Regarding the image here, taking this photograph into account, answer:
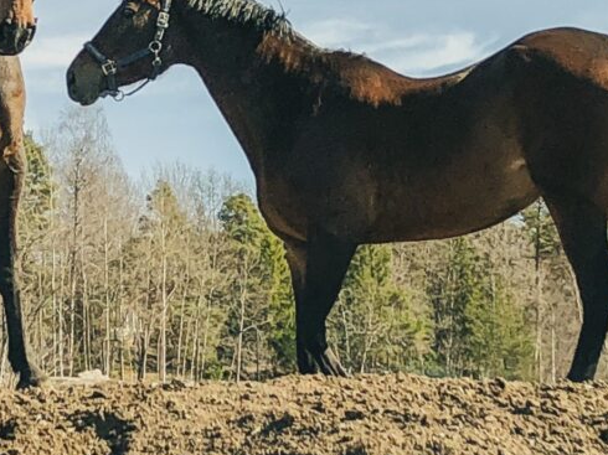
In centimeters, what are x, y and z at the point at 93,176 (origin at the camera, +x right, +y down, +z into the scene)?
(-704, -170, 3827)

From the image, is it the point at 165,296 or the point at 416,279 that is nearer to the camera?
the point at 165,296

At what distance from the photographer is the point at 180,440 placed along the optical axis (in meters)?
4.65

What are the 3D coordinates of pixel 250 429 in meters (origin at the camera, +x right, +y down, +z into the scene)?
(-0.22, 0.81, 4.72)

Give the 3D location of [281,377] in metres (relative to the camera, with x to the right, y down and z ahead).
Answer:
(-0.12, 0.75, 5.83)

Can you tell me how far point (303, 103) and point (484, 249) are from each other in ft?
133

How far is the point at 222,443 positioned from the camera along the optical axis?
4589 millimetres

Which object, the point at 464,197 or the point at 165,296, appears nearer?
the point at 464,197

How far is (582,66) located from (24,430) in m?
3.83

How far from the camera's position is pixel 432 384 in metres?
5.42

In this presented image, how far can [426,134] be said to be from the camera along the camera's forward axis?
710 cm

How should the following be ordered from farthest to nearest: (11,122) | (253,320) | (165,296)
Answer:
(253,320) > (165,296) > (11,122)

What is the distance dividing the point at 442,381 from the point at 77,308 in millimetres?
35959

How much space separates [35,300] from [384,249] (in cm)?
1392

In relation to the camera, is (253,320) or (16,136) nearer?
(16,136)

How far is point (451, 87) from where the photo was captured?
23.5 feet

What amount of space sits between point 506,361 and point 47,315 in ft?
58.5

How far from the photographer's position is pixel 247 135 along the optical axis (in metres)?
7.52

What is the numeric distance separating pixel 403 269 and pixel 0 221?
1689 inches

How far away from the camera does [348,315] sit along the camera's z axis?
4099cm

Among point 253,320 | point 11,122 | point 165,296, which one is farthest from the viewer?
point 253,320

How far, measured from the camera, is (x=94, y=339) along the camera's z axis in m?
39.0

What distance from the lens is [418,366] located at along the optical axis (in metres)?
44.7
